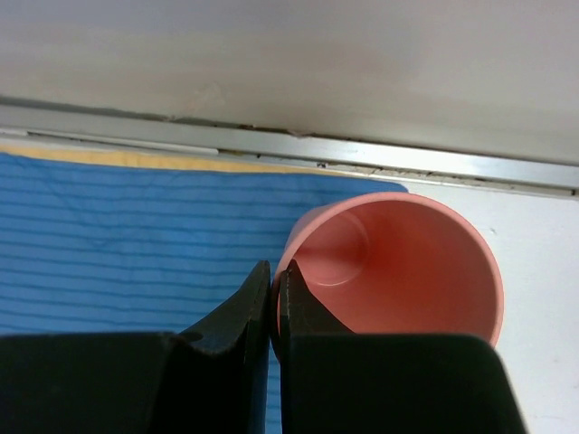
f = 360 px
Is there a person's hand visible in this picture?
No, there is no hand in view.
Is the pink cup at column 398, row 262 nearer to the camera than the surface at column 467, row 307, or the other way round?
the surface at column 467, row 307
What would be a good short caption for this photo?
Gripper at the rim of a pink cup
Which sits further from the lens, the surface at column 371, row 234 or the surface at column 461, row 174?
the surface at column 461, row 174
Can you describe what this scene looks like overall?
A pinkish-red cup is tipped so that its open mouth faces the camera, with dark gripper fingers at its rim. Beside it, a blue ribbed cloth with a yellowish strip along its top edge lies on a white surface. A pale, blurry band and a greyish strip run across the top of the view.
So how far away from us is the surface at column 251, row 174 in this picture? No need to be exact.
around 30 cm
